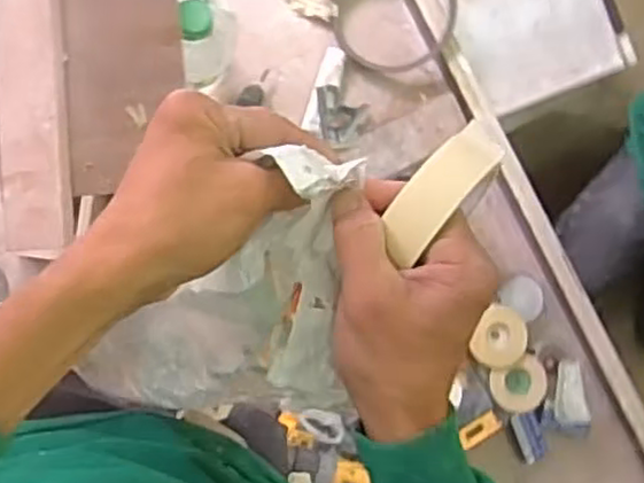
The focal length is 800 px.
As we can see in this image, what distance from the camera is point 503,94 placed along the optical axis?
60.33 inches

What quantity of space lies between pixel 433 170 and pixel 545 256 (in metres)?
1.16

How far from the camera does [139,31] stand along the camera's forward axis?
3.286ft

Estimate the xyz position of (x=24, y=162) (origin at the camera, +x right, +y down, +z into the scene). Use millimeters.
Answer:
(-382, -102, 991)

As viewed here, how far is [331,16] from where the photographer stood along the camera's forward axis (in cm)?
138.4

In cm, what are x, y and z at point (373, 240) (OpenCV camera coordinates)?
(2.3, -0.1, 37.1)

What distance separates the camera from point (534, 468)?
5.065ft

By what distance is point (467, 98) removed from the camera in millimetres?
1419

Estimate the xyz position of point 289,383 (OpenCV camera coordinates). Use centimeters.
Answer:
(-1.7, 6.9, 39.4)

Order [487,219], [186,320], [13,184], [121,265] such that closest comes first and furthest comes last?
1. [121,265]
2. [186,320]
3. [13,184]
4. [487,219]

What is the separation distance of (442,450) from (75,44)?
80.0 centimetres

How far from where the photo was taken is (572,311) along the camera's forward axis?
148.7cm

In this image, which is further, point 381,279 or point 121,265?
point 381,279

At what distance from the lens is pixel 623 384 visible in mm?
1550

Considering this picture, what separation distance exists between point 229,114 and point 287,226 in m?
0.07

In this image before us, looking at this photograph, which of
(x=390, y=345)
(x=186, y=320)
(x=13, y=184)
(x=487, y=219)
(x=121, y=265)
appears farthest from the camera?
(x=487, y=219)

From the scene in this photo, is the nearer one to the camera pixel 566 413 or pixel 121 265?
pixel 121 265

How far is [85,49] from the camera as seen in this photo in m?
0.99

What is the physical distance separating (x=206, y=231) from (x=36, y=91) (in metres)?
0.74

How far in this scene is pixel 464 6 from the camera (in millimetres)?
1464

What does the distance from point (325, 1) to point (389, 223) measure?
1.09 m

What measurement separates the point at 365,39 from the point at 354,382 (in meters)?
1.12

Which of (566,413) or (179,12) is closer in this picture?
(179,12)
